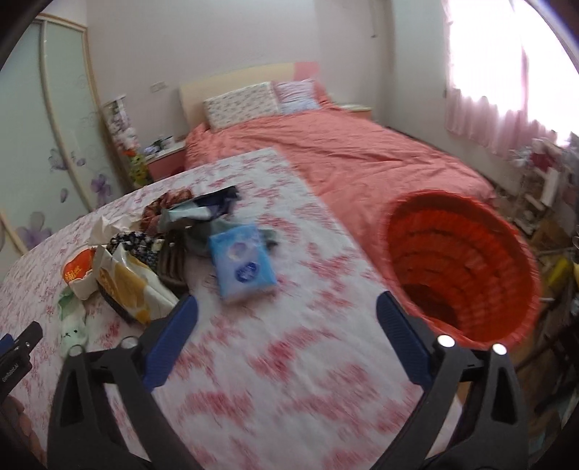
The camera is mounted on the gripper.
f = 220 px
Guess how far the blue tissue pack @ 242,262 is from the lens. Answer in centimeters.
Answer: 20.0 centimeters
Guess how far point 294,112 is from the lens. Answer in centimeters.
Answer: 187.0 centimeters
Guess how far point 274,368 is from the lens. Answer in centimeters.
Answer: 14.7 centimeters
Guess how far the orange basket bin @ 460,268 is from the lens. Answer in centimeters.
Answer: 33.3 centimeters
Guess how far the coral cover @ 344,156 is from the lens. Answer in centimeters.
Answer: 105.4 centimeters
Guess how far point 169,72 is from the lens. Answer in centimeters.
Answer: 148.6 centimeters
